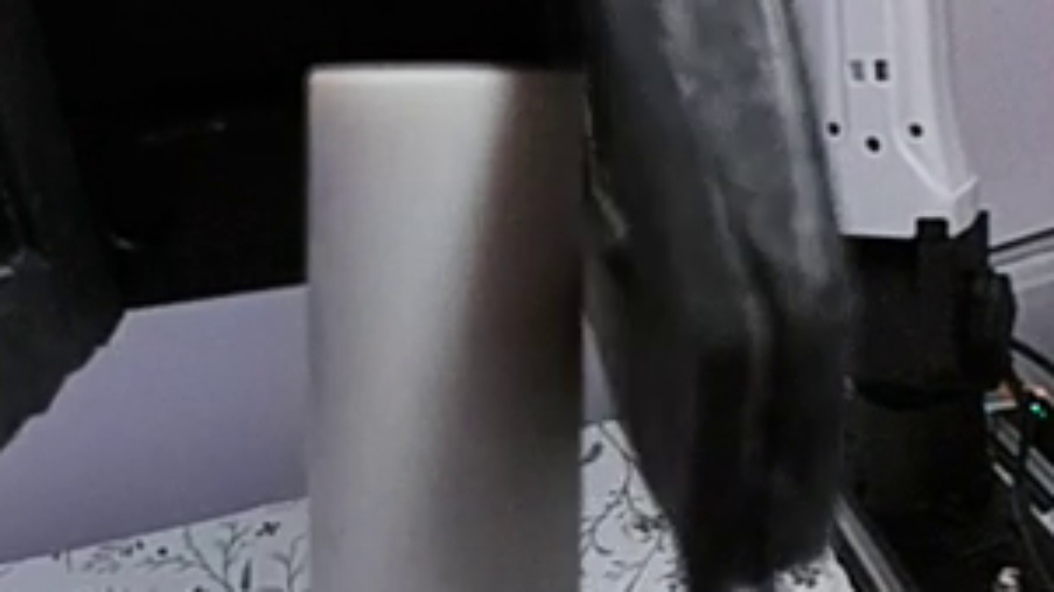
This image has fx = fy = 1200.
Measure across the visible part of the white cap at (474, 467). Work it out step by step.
True size ~ 1.4 cm
Opposite edges: (313, 467), (579, 467)
Size in pixels = 579 - 313 = 266 px
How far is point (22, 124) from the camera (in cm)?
9.9
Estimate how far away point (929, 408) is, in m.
0.486
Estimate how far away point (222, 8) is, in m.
0.112
